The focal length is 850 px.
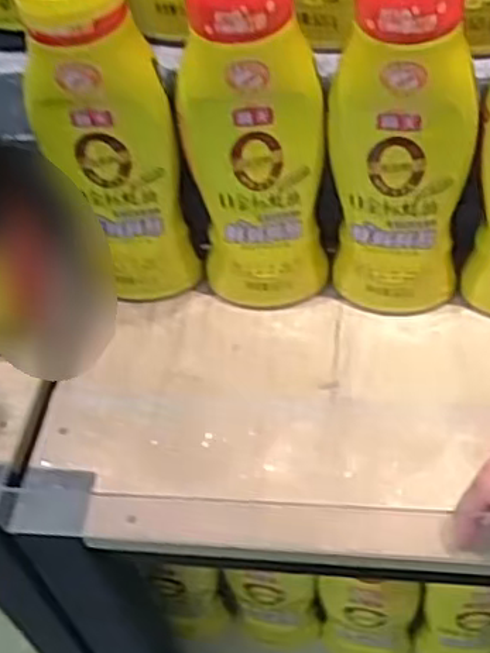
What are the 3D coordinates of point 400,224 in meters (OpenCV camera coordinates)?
(0.090, -0.059, 0.492)

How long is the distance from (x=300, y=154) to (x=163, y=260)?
0.398 ft

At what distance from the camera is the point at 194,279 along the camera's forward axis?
0.563 metres

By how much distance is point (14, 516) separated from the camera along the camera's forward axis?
1.542 feet

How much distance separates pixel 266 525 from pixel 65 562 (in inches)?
5.19

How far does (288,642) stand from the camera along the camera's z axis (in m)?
0.744

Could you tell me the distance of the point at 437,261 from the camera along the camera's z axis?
511 millimetres

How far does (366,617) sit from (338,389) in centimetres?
25.1

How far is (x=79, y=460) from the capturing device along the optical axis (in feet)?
1.633

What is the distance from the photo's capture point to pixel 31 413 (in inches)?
20.53

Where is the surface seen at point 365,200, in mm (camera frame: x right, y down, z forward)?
(69, -72, 486)

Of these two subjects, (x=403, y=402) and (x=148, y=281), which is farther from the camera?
(x=148, y=281)

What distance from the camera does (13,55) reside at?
1.653 ft

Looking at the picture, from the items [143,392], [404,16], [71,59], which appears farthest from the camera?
[143,392]

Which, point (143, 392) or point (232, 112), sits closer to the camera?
point (232, 112)

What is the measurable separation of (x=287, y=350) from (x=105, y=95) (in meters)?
0.187

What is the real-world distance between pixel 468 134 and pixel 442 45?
63mm

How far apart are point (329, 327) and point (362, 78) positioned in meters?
0.173

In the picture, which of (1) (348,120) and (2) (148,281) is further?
(2) (148,281)

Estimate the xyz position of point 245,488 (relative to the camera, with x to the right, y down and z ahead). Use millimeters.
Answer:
(0, 90, 466)

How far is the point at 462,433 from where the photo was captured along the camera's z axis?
1.587 ft

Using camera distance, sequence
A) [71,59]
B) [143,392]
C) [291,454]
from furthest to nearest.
[143,392], [291,454], [71,59]

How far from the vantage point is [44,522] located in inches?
18.44
